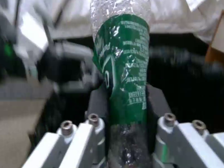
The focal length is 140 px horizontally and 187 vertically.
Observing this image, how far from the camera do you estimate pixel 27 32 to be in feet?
0.528

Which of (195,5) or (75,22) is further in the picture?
(195,5)

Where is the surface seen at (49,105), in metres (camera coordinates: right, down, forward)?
(-0.090, 0.023, 0.195)

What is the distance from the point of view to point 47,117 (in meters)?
0.187

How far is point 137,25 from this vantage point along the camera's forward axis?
11.0cm

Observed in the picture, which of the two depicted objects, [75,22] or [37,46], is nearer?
[37,46]

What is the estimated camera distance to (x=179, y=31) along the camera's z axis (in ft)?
2.630

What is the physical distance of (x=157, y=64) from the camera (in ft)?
0.673

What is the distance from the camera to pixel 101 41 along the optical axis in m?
0.113

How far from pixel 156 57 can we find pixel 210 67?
0.067m

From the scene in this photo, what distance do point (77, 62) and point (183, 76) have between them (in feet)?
0.477

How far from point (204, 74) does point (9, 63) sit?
0.774 ft

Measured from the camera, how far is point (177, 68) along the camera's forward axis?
19.4 centimetres

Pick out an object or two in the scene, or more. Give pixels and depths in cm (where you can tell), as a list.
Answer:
- dark bin [200, 101]: 18.3 cm
- bottle [122, 62]

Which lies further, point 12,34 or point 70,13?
point 70,13

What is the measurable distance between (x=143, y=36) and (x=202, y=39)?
1.002 meters

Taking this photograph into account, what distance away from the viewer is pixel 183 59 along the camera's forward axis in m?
0.192

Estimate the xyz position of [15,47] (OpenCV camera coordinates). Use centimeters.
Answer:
(-11.0, -3.1, 15.7)
